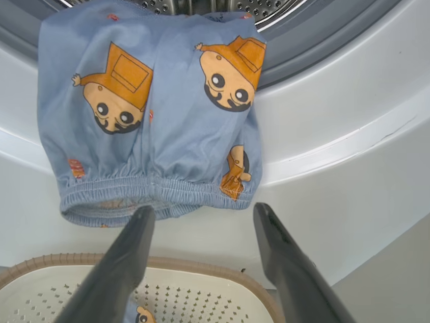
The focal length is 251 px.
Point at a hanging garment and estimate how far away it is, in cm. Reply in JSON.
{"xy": [170, 138], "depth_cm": 15.5}
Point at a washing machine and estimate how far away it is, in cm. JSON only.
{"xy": [343, 118], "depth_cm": 18.7}
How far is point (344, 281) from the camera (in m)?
0.445
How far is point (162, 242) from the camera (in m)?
0.280
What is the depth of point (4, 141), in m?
0.190
